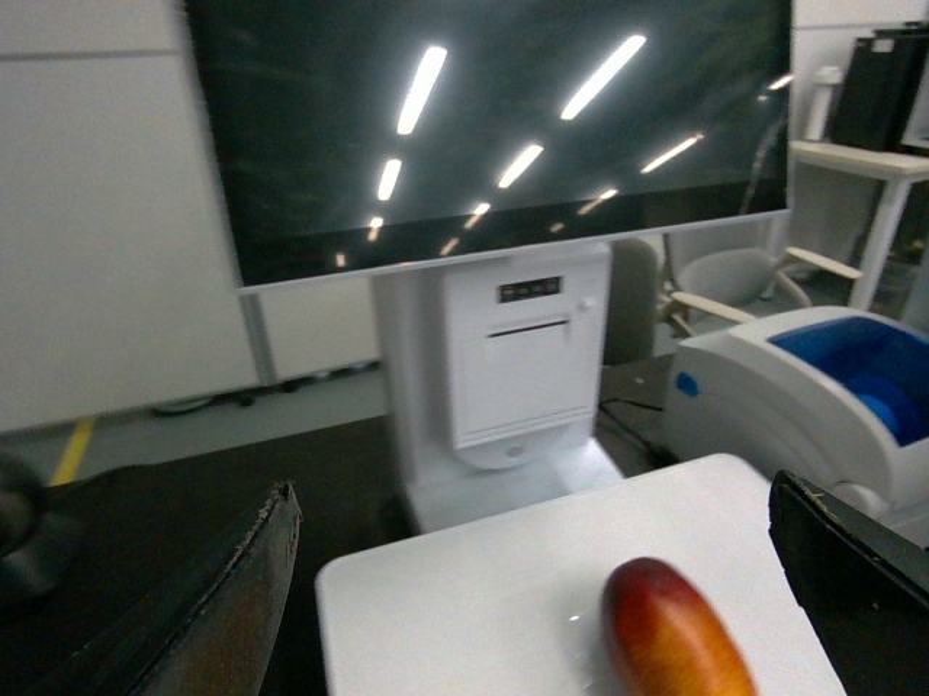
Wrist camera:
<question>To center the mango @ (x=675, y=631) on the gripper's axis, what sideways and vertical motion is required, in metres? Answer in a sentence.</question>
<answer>The in-plane displacement from the gripper axis to the mango @ (x=675, y=631) amounts to 0.095 m right and 0.205 m down.</answer>
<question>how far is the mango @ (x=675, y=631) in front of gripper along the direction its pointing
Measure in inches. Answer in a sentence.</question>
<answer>Ignoring sideways offset, the mango @ (x=675, y=631) is ahead of the fingertips along the gripper's pointing direction by 4.4 in.</answer>
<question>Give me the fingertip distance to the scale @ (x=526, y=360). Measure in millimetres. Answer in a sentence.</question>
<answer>The straight-line distance between the gripper tips and the scale @ (x=526, y=360) is 349 mm.</answer>
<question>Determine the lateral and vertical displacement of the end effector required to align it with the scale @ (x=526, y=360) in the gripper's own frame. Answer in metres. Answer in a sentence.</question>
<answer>Aligning the claw with the scale @ (x=526, y=360) in the end effector's frame takes 0.031 m right and 0.157 m down.</answer>
